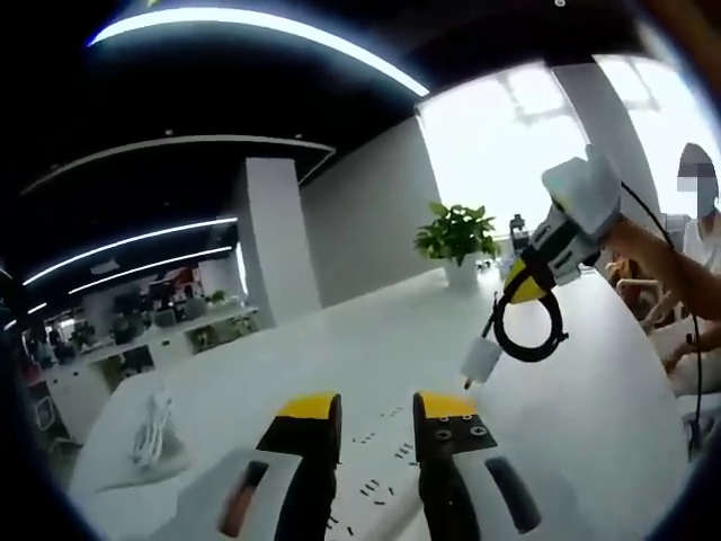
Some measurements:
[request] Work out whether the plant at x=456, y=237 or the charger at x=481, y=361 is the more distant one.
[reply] The plant is deeper.
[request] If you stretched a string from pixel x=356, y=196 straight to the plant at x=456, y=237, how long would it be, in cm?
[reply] It's about 231.1 cm.
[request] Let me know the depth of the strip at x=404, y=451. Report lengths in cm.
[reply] Looks like 16.3 cm.
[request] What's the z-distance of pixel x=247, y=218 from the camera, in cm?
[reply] Roughly 257.3 cm from the viewpoint.
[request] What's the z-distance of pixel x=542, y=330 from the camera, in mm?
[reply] Roughly 351 mm.
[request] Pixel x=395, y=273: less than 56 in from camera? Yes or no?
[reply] no
